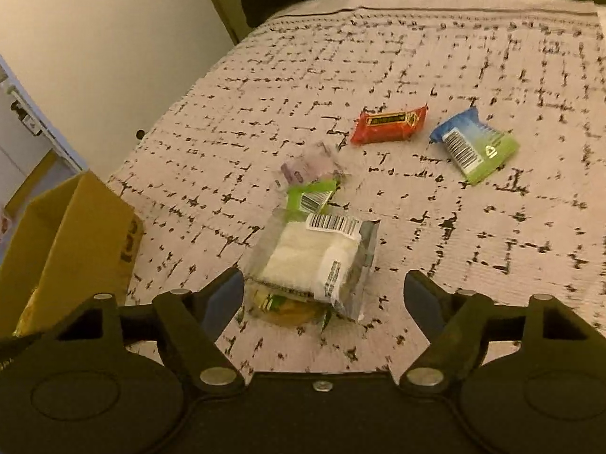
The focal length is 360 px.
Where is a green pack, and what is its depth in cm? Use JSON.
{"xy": [311, 196], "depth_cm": 26.2}
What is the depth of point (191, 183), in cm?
38.0
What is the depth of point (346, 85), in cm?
37.7
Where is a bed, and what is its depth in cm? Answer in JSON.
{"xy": [478, 77], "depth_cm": 31.5}
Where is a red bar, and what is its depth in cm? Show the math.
Location: (388, 124)
Opposite edges: (354, 128), (424, 123)
Size in the image = sqrt((424 - 354)^2 + (128 - 123)^2) = 70 px
Physical size ≈ 6.2 cm
Depth = focal length * physical size / size in the image = 360 * 6.2 / 70 = 31.9 cm
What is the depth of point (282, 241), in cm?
22.2
